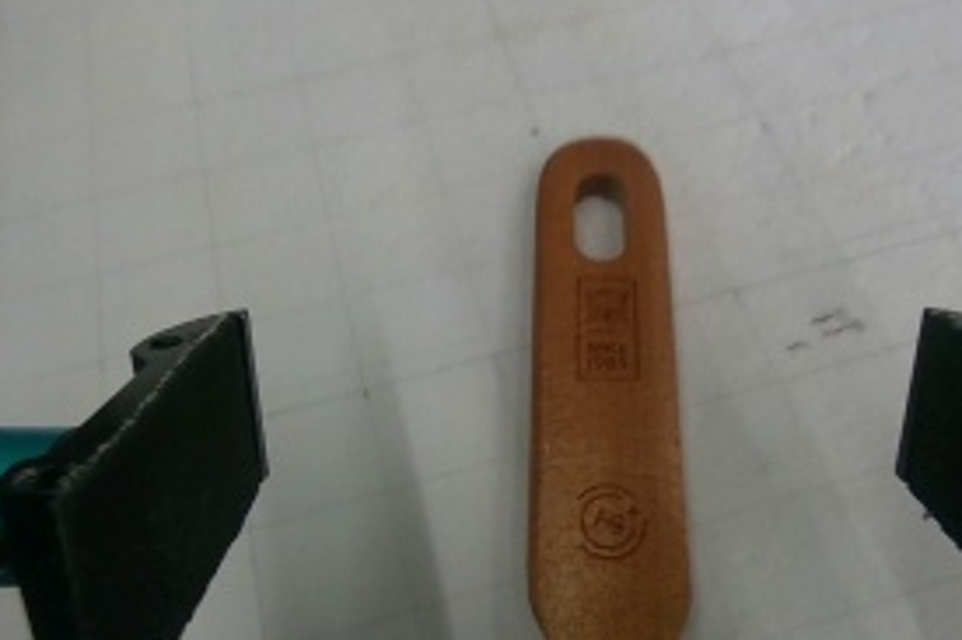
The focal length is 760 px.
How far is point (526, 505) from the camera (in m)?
0.13
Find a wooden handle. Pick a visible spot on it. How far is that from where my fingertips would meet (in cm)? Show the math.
Where the fingertips would meet: at (560, 361), depth ≈ 11.2 cm
Wooden handle: at (610, 554), depth ≈ 11.6 cm
Ahead = object depth - fingertip depth = 11.6 - 11.2 = 0.4 cm
Right of the fingertips ≈ 0.8 cm
Down from the fingertips ≈ 3.0 cm
Total distance = √(ahead² + right² + down²) = √(0.4² + 0.8² + 3.0²) = 3.1 cm
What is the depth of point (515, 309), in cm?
14.5
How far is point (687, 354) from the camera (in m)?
0.14
